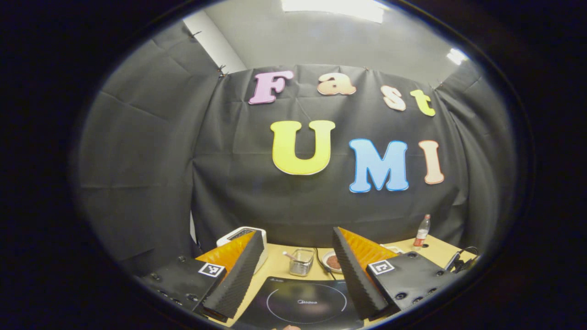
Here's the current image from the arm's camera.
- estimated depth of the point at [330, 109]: 824 mm
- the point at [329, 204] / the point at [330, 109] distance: 637 mm
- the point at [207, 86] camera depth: 884 mm
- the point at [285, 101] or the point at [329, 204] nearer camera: The point at [329, 204]
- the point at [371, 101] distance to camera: 799 mm
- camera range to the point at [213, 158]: 819 mm
